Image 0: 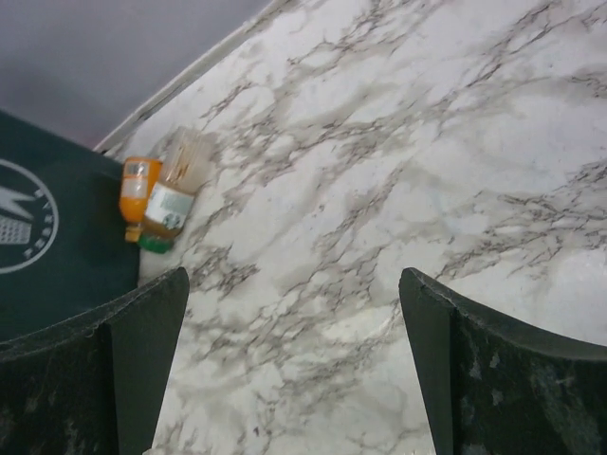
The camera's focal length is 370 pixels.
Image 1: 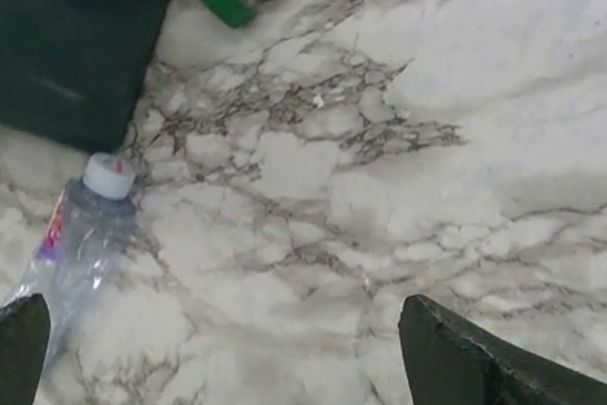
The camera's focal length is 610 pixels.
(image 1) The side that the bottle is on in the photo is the left.
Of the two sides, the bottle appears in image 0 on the left.
